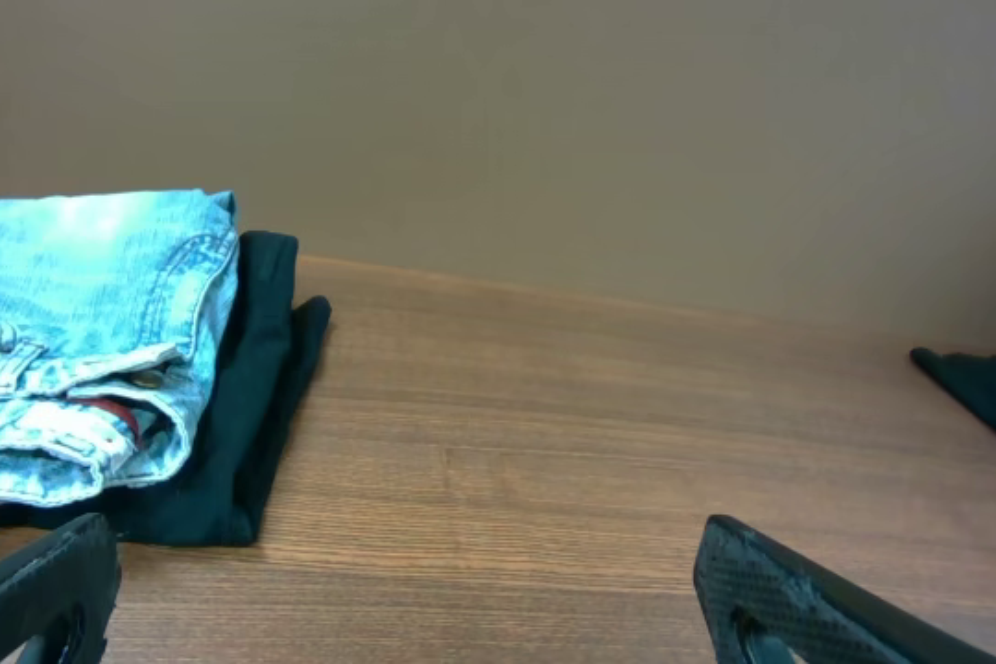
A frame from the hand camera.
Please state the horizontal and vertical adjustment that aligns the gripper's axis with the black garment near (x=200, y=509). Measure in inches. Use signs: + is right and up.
(-4.0, -5.1)
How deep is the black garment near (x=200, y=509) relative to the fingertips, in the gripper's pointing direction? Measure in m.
0.147
